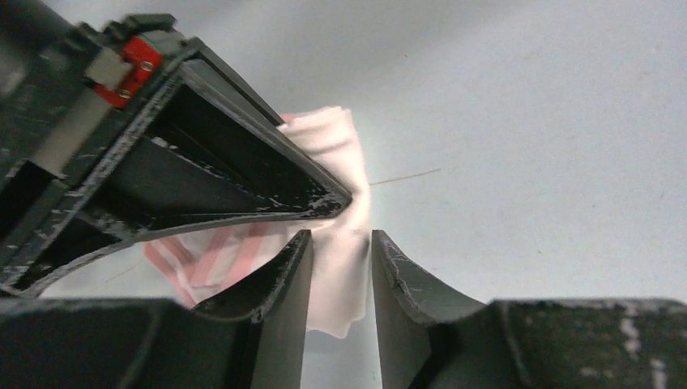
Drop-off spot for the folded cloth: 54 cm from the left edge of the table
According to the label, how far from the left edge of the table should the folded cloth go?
The folded cloth should go 54 cm from the left edge of the table.
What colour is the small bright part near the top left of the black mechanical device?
Red
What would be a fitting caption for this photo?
Black robot grippers handle a piece of striped cloth over a pale surface.
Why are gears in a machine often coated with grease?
Grease reduces friction and wear between the gear teeth.
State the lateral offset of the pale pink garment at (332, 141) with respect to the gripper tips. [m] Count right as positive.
-0.004
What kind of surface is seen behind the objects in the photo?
It is a plain, smooth, pale grey or whitish surface.
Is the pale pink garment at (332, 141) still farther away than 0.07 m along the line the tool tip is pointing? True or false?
False.
